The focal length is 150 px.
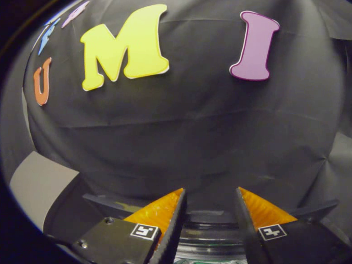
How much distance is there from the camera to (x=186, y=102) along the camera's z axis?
0.463 metres

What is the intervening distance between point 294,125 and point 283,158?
0.169m

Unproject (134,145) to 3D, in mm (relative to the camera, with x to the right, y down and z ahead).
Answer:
(-174, 63, 582)

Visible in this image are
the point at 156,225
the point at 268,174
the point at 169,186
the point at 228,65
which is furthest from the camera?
the point at 169,186

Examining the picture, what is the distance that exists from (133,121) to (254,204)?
0.495m

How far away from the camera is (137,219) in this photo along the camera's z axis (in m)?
0.085

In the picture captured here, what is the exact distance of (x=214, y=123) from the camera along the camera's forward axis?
49.1cm

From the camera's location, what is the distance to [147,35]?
344mm

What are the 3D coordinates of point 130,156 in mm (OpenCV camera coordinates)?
(-209, 124, 621)

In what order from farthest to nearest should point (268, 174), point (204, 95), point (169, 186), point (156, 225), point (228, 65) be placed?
point (169, 186)
point (268, 174)
point (204, 95)
point (228, 65)
point (156, 225)

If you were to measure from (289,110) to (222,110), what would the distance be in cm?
24.7

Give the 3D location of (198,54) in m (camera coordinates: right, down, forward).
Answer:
(0.051, -0.263, 0.374)

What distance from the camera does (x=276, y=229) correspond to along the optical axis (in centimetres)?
5.0

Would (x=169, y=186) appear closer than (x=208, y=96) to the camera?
No

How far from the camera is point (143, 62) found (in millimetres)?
397

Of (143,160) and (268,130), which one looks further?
(143,160)

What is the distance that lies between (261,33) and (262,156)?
0.545 m

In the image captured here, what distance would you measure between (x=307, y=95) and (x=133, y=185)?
3.038ft

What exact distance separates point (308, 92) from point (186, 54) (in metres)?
0.427

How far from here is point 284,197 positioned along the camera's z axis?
491 mm

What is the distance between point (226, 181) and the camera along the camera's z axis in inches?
24.75

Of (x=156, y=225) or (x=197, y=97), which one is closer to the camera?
(x=156, y=225)

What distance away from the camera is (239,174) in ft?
1.950
